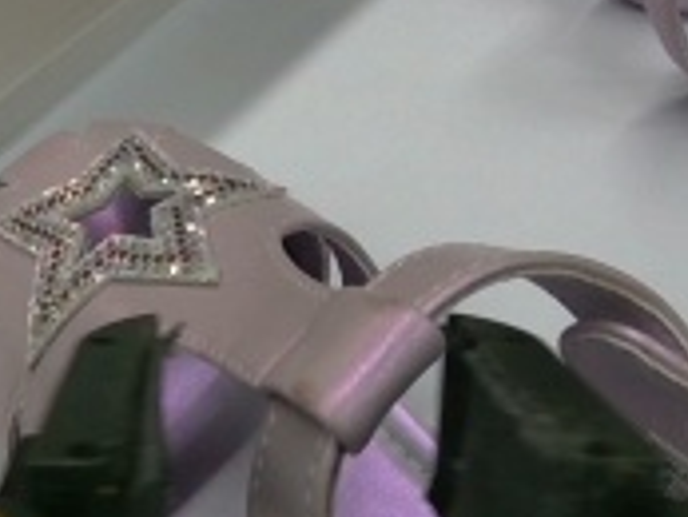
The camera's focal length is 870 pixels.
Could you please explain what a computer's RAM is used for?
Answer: RAM temporarily holds the data and programs that a computer is currently using.
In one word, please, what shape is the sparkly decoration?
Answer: Star
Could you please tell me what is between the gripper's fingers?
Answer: A pinkish-purple shoe's strap
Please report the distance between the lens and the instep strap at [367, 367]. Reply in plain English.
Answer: 0.087 m, roughly.
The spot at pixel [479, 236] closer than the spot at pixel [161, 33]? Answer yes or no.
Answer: Yes
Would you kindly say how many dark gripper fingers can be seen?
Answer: There are two dark gripper fingers in view.
